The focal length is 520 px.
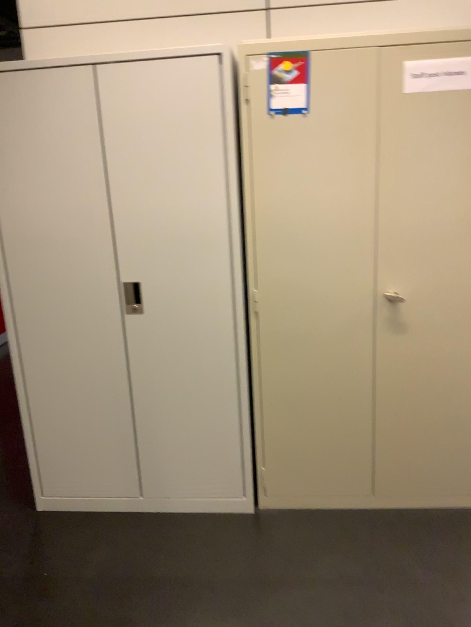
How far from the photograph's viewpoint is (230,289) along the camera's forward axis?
2.06 meters

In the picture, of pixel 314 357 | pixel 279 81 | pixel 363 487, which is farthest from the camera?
pixel 363 487

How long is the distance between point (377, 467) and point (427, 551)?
362 millimetres

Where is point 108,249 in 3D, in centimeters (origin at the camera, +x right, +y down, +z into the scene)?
(-50, -22, 207)

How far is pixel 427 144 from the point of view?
1.92 metres

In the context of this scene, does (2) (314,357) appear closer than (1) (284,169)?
No

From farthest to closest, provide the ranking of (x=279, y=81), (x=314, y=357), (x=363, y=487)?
(x=363, y=487)
(x=314, y=357)
(x=279, y=81)

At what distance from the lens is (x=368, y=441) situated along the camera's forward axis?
222cm

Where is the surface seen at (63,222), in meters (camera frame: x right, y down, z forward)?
(-0.67, -0.33, 2.06)

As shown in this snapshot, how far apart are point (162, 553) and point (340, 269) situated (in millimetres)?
1329

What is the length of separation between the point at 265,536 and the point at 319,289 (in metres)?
1.04

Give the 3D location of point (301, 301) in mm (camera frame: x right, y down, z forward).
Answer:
(266, -21, 2074)

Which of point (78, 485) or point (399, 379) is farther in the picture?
point (78, 485)

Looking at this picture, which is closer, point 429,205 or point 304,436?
point 429,205

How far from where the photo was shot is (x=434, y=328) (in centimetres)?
209

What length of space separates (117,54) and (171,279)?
1069 millimetres

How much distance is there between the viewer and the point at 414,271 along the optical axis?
2.04 meters

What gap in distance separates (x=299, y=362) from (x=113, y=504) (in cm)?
106

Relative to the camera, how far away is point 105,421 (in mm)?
2262

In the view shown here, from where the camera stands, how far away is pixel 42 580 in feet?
6.45

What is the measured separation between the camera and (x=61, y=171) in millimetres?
2012

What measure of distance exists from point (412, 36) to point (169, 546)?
2.14 metres

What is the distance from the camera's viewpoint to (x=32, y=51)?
241cm
